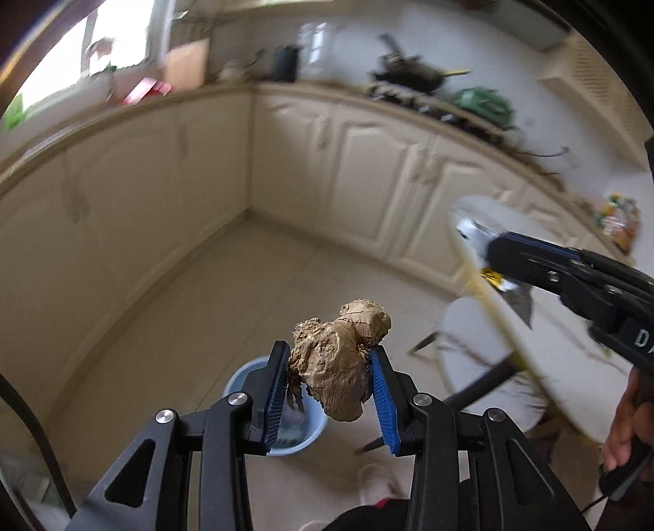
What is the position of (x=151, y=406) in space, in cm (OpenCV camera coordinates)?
(-58.5, 40.0, 62.7)

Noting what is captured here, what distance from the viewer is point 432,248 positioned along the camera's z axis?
42.91 inches

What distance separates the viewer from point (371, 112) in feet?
2.661

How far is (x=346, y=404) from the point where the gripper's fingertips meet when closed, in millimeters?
33

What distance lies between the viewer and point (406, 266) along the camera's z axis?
1.208 metres

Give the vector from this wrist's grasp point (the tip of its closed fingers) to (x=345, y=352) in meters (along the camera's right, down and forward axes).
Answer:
(0.008, -0.006, -0.023)

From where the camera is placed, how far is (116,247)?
620 mm

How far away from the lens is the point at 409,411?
75 millimetres

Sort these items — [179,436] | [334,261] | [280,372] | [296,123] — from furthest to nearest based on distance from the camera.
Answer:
1. [334,261]
2. [296,123]
3. [280,372]
4. [179,436]

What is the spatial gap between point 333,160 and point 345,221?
298mm

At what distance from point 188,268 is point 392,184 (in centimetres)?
98.0

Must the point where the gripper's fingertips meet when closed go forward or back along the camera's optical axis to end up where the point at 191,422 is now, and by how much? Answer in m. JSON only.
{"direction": "back", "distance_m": 0.063}

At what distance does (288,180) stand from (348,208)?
0.322 m

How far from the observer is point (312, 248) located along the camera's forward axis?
1308 millimetres

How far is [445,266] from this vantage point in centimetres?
111.3

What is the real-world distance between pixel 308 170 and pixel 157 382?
3.475 ft

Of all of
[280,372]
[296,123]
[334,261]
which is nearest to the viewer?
[280,372]

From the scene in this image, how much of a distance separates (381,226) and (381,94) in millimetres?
612

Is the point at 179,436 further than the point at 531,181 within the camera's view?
No

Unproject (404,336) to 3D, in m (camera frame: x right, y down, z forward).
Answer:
(0.317, 0.213, 1.020)

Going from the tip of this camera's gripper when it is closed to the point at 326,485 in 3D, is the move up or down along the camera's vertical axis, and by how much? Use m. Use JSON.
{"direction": "down", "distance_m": 0.548}

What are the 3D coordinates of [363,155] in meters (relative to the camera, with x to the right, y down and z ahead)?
(0.146, -0.528, 0.940)

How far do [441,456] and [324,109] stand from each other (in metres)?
1.116

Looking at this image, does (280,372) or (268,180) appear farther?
(268,180)

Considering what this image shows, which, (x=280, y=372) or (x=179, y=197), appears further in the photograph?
(x=179, y=197)

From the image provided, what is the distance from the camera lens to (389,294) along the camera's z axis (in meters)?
1.168

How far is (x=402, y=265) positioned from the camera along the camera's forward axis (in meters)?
1.216
